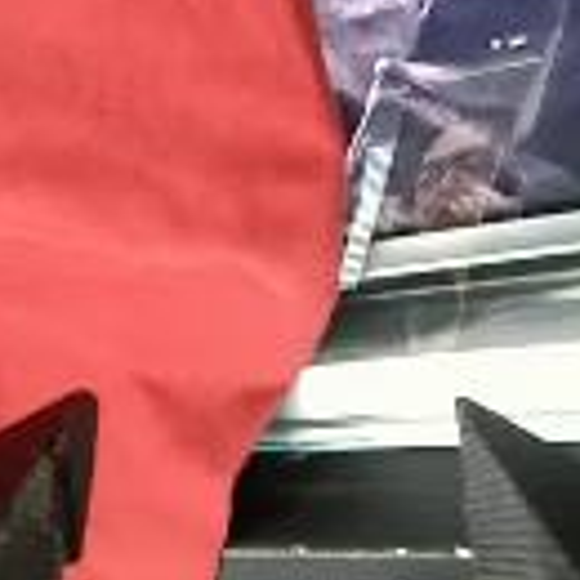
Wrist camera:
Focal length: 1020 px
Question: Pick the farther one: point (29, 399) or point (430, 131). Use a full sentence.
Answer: Of the two, point (29, 399) and point (430, 131), the farther is point (29, 399).

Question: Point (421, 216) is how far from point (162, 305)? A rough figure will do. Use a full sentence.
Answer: From point (162, 305) to point (421, 216) it is 80mm.

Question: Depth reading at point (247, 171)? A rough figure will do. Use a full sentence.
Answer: In this image, the depth of point (247, 171) is roughly 242mm.

